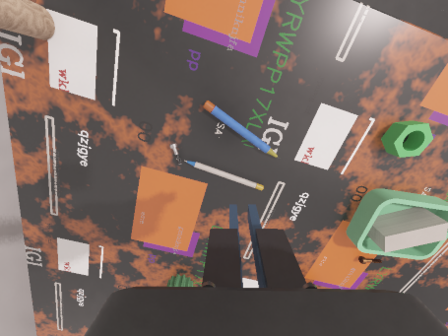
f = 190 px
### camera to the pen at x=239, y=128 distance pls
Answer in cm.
22.5 cm

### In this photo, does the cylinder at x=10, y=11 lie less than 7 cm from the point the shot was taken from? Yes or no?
no

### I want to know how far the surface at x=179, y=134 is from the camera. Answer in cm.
23.8 cm

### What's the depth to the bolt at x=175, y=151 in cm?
23.9 cm

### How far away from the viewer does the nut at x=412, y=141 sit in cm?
23.3 cm

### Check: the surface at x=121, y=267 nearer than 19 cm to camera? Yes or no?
no

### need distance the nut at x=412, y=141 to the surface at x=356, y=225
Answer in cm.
13.0 cm

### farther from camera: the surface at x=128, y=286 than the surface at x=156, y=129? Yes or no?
yes

